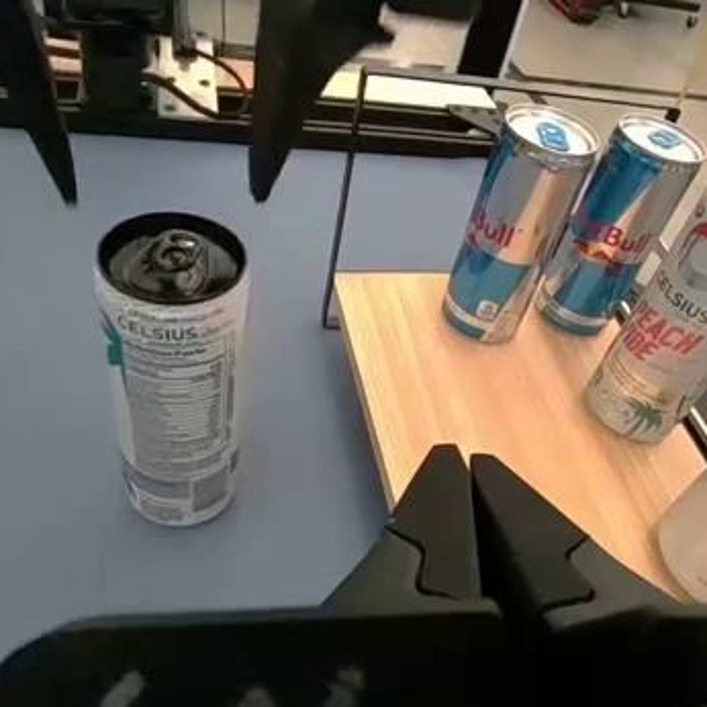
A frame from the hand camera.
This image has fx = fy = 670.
**To be at the slim blue can seen at (648, 166), must the white can seen at (170, 256) go farther from the camera or closer to it?**
farther

**Where the white can seen at (170, 256) is the reference, is the slim blue can seen at (648, 166) right or left of it in the photo?**
right

**Do you think the white can seen at (170, 256) is narrow enough for the gripper fingers if they open to 3 cm? Return a boolean.**
false

